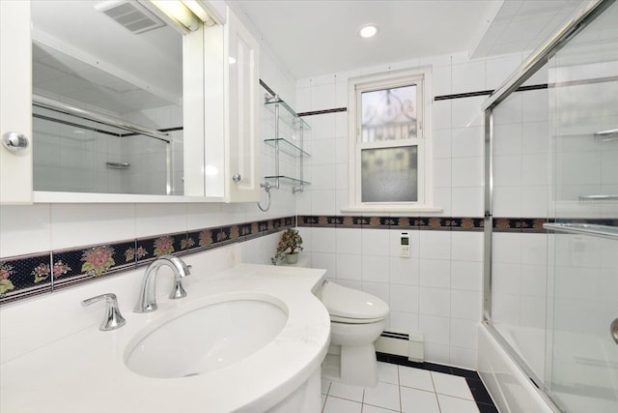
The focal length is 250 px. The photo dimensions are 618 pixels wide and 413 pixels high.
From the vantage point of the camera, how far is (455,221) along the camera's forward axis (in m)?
1.76

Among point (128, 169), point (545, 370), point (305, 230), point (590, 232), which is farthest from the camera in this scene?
point (305, 230)

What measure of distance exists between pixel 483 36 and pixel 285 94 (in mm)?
1291

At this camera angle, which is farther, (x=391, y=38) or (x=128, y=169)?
(x=391, y=38)

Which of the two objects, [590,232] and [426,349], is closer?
[590,232]

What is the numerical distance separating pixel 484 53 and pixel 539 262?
140cm

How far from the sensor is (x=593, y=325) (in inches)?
41.3

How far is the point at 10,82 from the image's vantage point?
43 centimetres

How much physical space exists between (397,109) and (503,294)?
1.49 metres

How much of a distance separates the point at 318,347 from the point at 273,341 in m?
0.10

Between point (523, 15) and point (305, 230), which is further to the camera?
point (305, 230)

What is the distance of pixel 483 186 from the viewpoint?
5.61 feet

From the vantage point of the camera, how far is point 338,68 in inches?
76.3

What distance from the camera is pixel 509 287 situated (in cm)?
167

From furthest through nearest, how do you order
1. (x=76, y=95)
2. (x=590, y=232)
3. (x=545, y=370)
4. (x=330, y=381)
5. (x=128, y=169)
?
(x=330, y=381) → (x=545, y=370) → (x=590, y=232) → (x=128, y=169) → (x=76, y=95)

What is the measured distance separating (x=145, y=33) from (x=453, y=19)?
62.2 inches

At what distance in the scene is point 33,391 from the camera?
16.5 inches

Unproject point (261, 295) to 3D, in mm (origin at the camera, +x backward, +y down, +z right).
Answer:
(-869, 306, -165)

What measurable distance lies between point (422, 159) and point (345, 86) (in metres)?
0.82

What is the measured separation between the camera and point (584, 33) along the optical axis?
1007 millimetres

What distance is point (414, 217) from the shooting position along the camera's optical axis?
184 centimetres

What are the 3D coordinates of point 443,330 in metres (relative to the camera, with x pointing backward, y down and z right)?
(-1.77, 0.87, 0.95)

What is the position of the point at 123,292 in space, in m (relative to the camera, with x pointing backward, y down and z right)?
(-0.74, 0.25, -0.55)
